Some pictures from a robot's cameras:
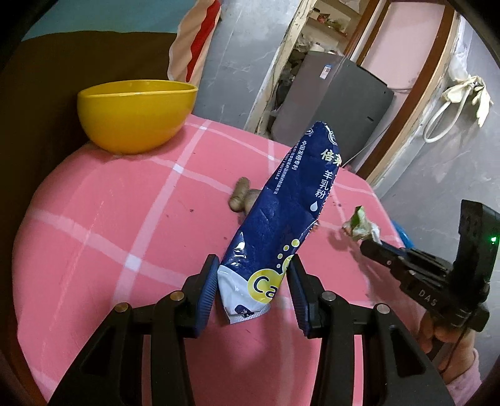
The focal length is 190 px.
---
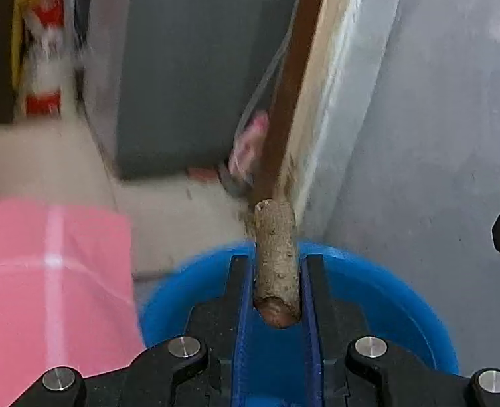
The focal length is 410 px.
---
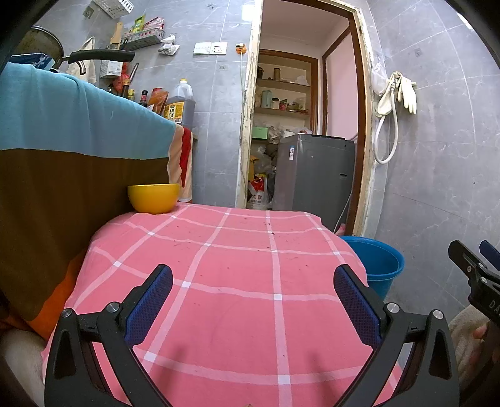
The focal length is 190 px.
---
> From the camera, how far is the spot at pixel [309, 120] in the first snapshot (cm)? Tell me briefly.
Approximately 98.8 cm.
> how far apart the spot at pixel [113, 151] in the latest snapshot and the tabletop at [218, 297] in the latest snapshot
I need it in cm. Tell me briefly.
Just about 30.5 cm.
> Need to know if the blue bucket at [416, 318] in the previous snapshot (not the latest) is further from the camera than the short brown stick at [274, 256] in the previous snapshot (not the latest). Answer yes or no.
Yes
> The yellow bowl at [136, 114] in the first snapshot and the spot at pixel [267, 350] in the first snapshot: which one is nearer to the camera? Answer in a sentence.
It looks like the spot at pixel [267, 350] in the first snapshot is nearer.
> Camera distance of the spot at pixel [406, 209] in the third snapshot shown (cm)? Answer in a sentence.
I'd estimate 74.0 cm.
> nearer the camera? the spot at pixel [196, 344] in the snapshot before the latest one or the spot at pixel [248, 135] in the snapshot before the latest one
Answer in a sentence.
The spot at pixel [196, 344] in the snapshot before the latest one is closer to the camera.
